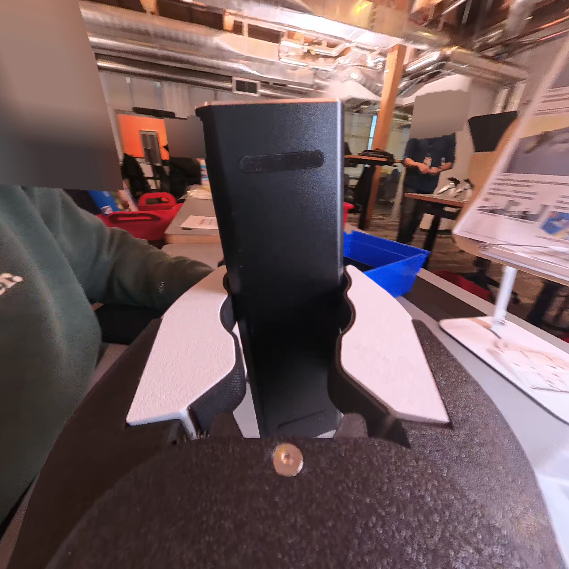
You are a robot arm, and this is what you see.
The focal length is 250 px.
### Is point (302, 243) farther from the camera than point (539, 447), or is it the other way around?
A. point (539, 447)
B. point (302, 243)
A.

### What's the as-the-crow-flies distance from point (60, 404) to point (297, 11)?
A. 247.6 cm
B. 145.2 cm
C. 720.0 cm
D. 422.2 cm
D.

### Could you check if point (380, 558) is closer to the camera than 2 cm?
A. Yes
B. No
B.

